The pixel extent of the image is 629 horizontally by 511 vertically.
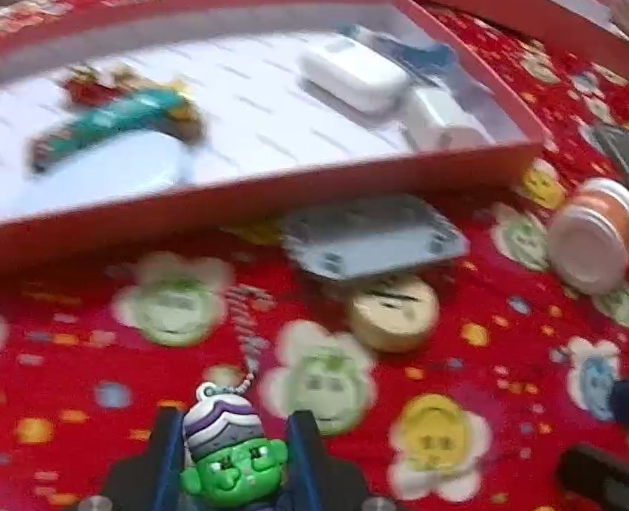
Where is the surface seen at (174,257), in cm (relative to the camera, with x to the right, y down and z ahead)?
(-5.2, 0.0, 16.3)

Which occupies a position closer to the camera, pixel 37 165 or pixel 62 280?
pixel 62 280

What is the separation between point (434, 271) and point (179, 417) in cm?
11.5

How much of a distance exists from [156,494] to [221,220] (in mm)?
109

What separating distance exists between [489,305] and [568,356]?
0.140 feet

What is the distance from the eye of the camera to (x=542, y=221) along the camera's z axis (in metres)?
0.211

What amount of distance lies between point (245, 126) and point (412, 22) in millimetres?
161

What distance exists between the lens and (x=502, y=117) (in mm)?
232

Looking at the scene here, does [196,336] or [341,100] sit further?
[341,100]

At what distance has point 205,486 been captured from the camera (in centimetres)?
9.9

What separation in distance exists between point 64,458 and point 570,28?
0.529 meters

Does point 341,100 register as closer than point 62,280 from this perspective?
No

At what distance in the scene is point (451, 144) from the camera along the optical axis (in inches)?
8.11

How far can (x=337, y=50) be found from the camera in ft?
0.752

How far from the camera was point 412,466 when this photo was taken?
0.430 feet

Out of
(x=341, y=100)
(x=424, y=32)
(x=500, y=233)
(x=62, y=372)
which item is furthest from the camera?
(x=424, y=32)

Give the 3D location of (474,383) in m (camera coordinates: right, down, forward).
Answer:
(0.059, 0.044, 0.152)

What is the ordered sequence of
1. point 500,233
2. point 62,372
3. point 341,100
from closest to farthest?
point 62,372 → point 500,233 → point 341,100

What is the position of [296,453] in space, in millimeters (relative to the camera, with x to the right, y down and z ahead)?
(-3, 45, 97)

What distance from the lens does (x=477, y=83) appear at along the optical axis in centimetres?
24.4

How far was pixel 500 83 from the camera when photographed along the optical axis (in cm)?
22.6

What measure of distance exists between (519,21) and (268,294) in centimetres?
42.4

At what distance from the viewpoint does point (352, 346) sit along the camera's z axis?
15.3 cm
